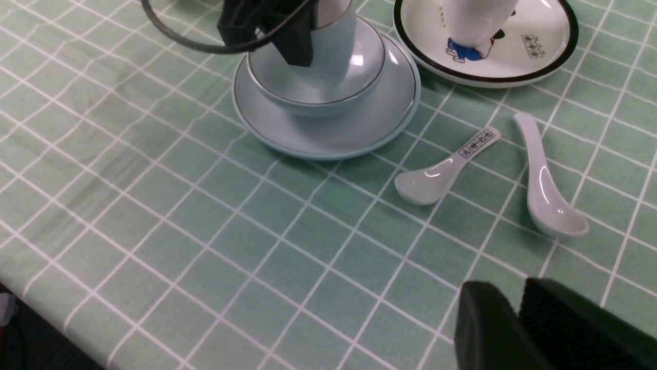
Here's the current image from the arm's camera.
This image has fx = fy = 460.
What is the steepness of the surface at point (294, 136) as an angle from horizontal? 17°
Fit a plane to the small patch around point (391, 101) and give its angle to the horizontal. 17°
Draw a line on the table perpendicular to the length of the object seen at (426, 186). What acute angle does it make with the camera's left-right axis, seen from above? 58°
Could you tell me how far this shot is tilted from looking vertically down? 32°
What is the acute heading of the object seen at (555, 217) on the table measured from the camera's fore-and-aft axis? 5°
